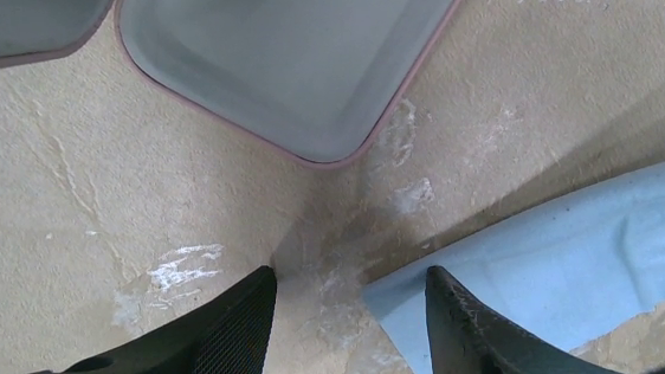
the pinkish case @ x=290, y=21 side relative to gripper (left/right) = left
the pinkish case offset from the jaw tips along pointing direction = 3.7 cm
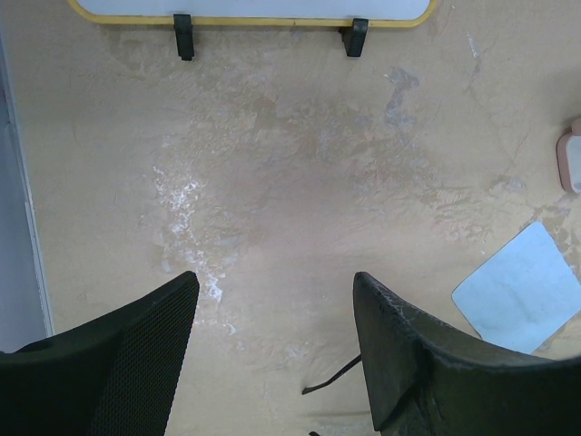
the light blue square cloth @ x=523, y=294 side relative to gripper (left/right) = right
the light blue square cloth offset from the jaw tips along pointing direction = 13.3 cm
